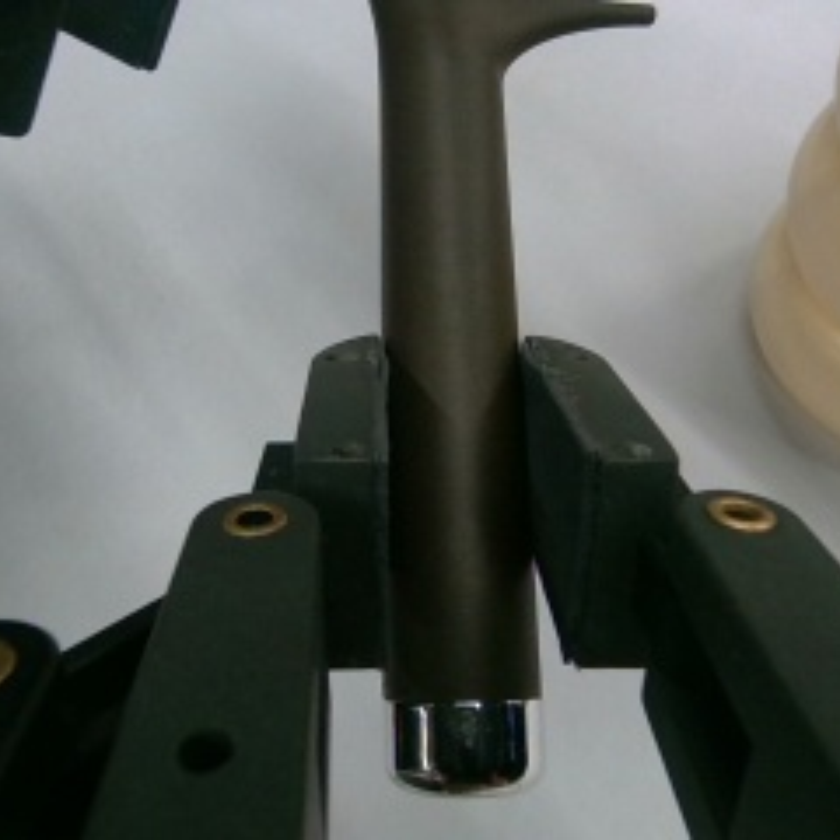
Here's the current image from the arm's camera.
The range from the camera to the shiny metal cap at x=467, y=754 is 9 cm.
